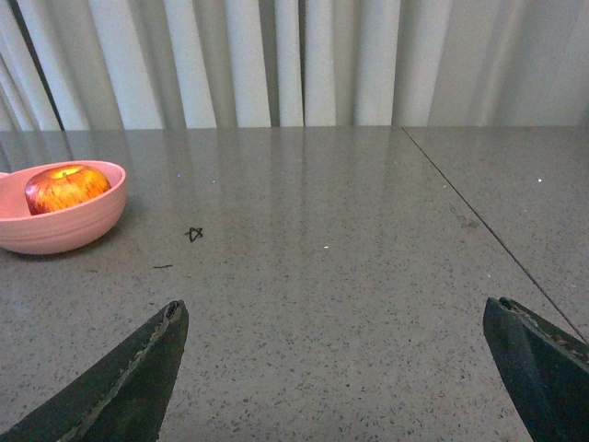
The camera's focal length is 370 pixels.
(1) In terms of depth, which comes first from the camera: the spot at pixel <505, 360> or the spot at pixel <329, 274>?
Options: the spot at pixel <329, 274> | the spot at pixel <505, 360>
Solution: the spot at pixel <505, 360>
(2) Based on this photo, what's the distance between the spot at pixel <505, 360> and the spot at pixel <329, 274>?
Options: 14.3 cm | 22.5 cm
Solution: 22.5 cm
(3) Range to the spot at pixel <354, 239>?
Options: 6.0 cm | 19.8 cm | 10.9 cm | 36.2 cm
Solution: 36.2 cm
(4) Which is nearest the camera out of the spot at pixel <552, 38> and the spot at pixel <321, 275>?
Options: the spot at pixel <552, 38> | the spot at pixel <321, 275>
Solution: the spot at pixel <321, 275>
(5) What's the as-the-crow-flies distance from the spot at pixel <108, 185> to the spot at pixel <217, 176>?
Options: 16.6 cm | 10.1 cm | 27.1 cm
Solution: 16.6 cm
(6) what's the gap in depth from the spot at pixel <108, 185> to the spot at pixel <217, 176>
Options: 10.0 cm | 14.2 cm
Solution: 14.2 cm
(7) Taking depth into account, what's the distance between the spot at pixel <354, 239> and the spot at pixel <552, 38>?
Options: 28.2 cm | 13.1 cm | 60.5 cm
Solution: 60.5 cm
